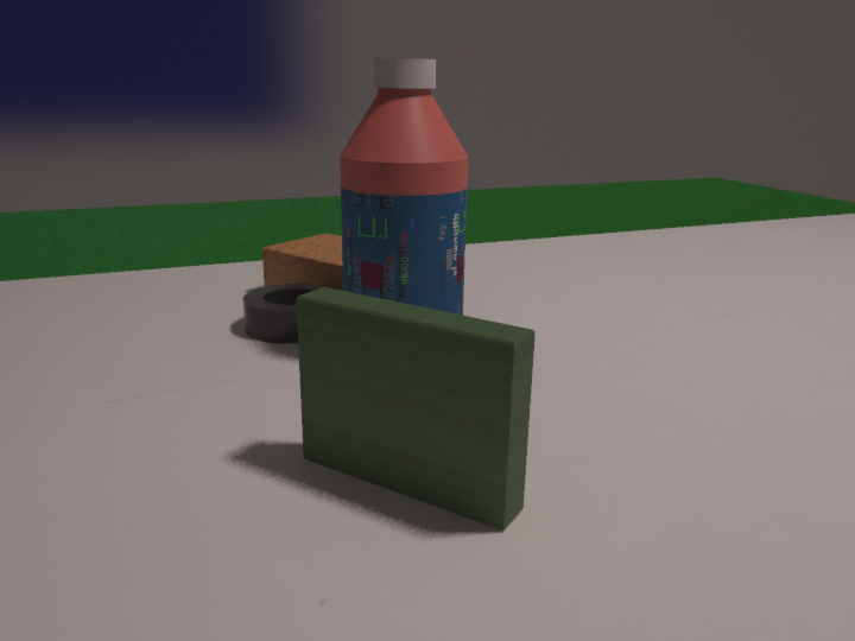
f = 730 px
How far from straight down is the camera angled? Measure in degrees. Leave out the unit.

71

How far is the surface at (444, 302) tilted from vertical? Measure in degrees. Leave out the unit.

0

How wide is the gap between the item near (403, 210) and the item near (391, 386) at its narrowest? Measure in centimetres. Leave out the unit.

8

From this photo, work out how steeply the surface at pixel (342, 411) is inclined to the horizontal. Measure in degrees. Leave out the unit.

90

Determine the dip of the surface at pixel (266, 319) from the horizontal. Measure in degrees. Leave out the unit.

90

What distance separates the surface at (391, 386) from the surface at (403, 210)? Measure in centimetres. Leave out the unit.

12

